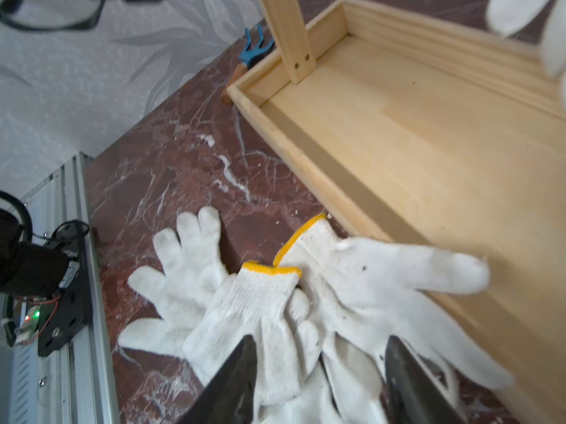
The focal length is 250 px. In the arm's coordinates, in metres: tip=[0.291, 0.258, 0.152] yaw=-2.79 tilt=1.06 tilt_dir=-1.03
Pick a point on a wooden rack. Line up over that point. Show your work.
Wooden rack: at (471, 163)
Spot straight below the gripper: (370, 360)
Error right in the image ≈ 0.117 m
Error up in the image ≈ 0.160 m
Image right, in the arm's axes = (cos(yaw), sin(yaw)) = (cos(-2.79), sin(-2.79)) = (-0.939, -0.344)
Image up, in the arm's axes = (-sin(yaw), cos(yaw)) = (0.344, -0.939)
Move = error right × image right + error up × image up = 0.117 × (-0.939, -0.344) + 0.160 × (0.344, -0.939) = (-0.055, -0.190) m
Target = tip + move = (0.291, 0.258) + (-0.055, -0.190) = (0.236, 0.068) m
Distance to move = √((-0.055)² + (-0.190)²) = 0.198 m
Lined up before moving (within 0.02 m)? 0.198 ≥ 0.02, so no
